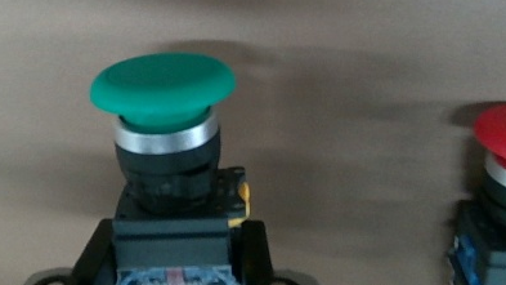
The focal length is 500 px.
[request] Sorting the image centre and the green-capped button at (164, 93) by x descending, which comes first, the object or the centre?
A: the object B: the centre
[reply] B: the centre
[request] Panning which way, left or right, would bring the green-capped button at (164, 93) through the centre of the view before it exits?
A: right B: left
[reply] B: left
